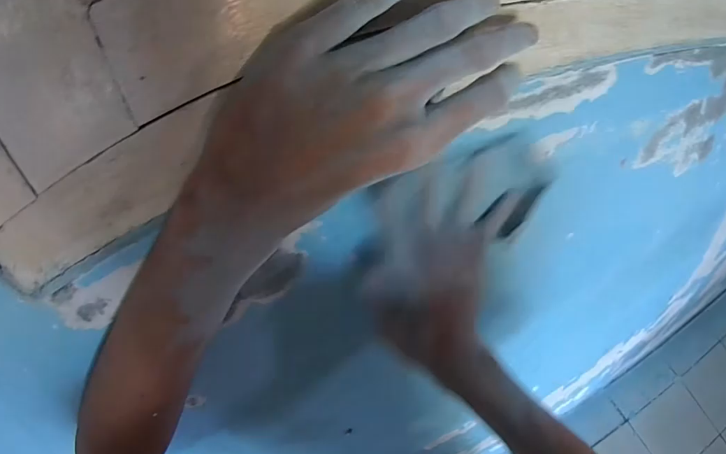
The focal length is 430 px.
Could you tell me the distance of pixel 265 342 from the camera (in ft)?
0.97

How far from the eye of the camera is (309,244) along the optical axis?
25.1cm

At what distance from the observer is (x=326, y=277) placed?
270 millimetres

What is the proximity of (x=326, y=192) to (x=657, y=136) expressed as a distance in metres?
0.33

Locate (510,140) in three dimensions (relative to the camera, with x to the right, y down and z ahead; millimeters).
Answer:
(91, -57, 258)

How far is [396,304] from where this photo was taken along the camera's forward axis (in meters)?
0.27

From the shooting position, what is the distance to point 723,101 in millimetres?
331

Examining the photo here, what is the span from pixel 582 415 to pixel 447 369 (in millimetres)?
1317

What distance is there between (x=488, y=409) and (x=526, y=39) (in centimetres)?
26.3

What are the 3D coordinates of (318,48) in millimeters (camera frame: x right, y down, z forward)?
(-19, -66, 151)

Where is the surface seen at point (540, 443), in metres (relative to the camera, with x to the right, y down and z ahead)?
(0.139, 0.176, 0.295)

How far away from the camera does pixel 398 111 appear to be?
0.15 m

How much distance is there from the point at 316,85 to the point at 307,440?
421mm

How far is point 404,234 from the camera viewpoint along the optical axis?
248 mm

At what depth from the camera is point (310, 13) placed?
154 millimetres

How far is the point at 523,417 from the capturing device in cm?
29.8
